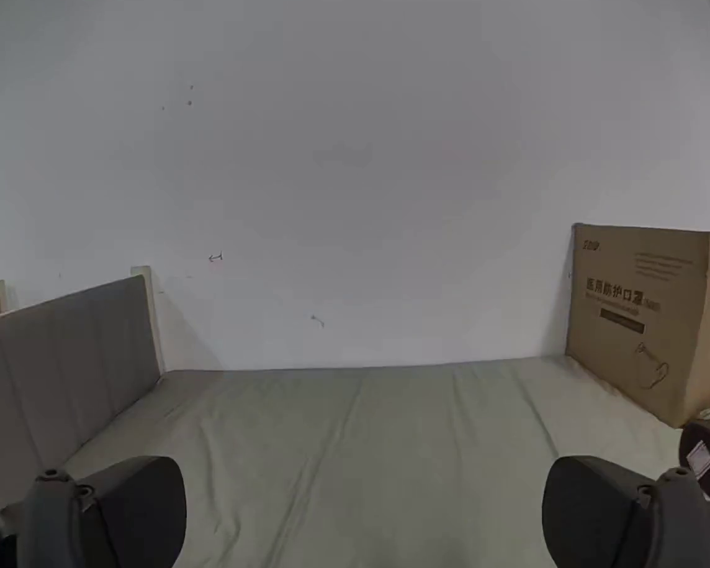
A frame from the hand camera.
**Checking: how far is the spot at (458, 335) from my camera right now? Reply in plain English.**
I'd say 116.3 centimetres.

**Work out how far the spot at (190, 113) is from the camera's viewpoint. Reply in plain English.**
102.1 centimetres.

**The spot at (435, 287) is how far from the camera? Reply in plain English.**
About 113.9 centimetres from the camera.

**What distance is the spot at (364, 357) from the camera at? Reply in plain English.**
116.3 centimetres, roughly.

**Is the camera more than 50 centimetres away from the spot at (586, 69)?**
yep

